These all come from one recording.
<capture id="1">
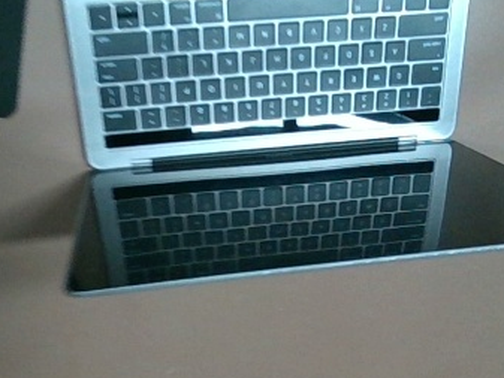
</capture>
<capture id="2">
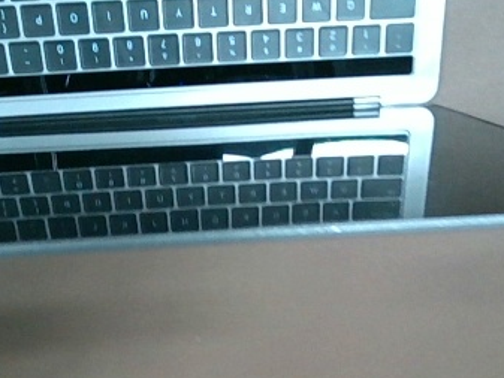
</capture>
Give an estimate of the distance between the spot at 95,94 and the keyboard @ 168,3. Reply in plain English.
Measured point to point, the spot at 95,94 and the keyboard @ 168,3 are 6.3 cm apart.
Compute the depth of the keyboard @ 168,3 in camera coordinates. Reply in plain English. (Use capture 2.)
The distance from the camera to the keyboard @ 168,3 is 32.1 cm.
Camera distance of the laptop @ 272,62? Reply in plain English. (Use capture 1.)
The distance between the lens and the laptop @ 272,62 is 45.5 cm.
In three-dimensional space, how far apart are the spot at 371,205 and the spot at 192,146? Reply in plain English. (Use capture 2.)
The straight-line distance between the spot at 371,205 and the spot at 192,146 is 12.1 cm.
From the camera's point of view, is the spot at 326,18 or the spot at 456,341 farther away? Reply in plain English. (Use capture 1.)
Between the spot at 456,341 and the spot at 326,18, the object deeper in the scene is the spot at 456,341.
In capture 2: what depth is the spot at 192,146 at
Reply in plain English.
From the lens, the spot at 192,146 is about 29.8 cm away.
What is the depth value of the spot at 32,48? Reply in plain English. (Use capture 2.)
From where the picture was taken, the spot at 32,48 is about 31.8 cm away.
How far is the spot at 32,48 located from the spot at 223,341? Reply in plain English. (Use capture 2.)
The distance of the spot at 32,48 from the spot at 223,341 is about 21.4 cm.
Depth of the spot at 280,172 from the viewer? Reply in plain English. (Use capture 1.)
Seen from the camera, the spot at 280,172 lies at a depth of 44.6 cm.
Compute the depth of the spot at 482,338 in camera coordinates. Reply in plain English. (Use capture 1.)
The distance between the lens and the spot at 482,338 is 58.3 cm.
